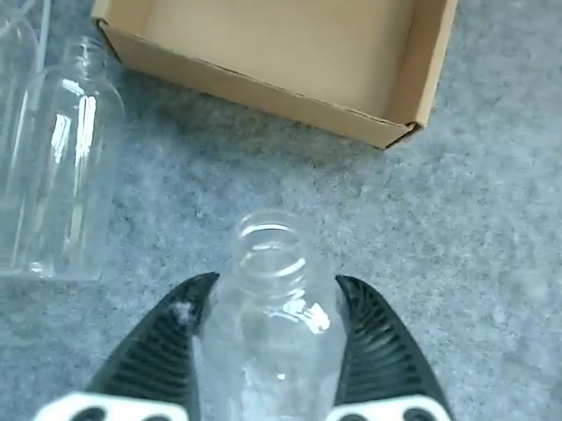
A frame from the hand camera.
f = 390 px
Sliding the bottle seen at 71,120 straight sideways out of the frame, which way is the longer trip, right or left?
Right.
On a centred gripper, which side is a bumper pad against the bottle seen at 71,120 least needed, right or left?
Right.
